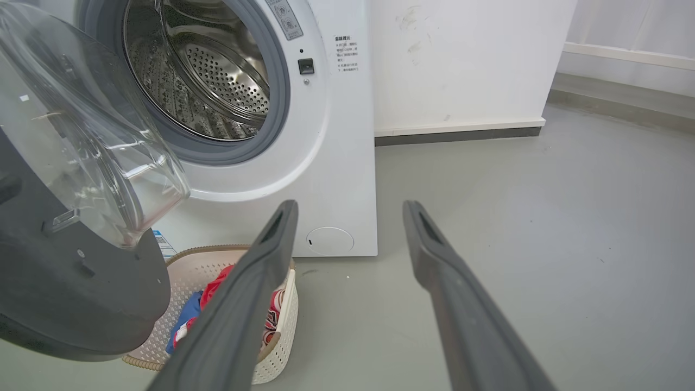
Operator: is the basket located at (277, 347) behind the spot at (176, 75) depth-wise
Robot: No
